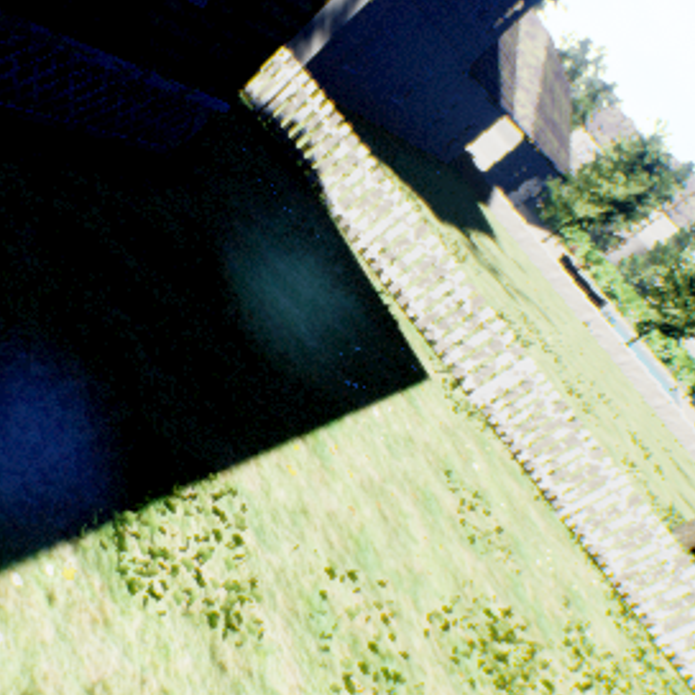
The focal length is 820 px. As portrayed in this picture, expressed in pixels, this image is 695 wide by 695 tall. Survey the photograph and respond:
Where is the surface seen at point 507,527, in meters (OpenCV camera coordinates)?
(2.18, 2.64, 12.66)

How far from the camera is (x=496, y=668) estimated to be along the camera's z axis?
30.0ft

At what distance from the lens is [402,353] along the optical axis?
555 inches

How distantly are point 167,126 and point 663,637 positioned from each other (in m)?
11.6

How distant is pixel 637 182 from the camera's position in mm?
42124

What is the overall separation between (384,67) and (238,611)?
2344 cm

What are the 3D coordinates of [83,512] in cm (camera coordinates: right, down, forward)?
(-181, 112, 531)

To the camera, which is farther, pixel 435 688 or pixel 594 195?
pixel 594 195

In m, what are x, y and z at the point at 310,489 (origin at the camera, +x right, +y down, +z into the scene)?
(-0.43, 1.43, 8.29)

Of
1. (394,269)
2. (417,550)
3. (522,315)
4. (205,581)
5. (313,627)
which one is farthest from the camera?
(522,315)

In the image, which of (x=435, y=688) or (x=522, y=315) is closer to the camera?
(x=435, y=688)

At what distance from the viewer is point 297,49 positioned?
22864 mm

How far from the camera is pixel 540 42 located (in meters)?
51.1

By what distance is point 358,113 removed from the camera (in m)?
28.7

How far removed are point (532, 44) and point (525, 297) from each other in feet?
82.0

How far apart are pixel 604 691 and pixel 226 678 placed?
757cm

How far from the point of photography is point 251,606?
615cm

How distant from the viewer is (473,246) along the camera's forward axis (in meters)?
29.9

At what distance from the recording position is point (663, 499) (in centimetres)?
2632

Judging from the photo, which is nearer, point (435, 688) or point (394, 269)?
point (435, 688)

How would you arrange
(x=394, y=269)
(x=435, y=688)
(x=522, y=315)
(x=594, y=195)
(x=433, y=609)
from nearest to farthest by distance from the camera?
1. (x=435, y=688)
2. (x=433, y=609)
3. (x=394, y=269)
4. (x=522, y=315)
5. (x=594, y=195)

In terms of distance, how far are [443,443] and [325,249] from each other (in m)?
3.98

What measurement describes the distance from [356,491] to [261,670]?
3.42 metres
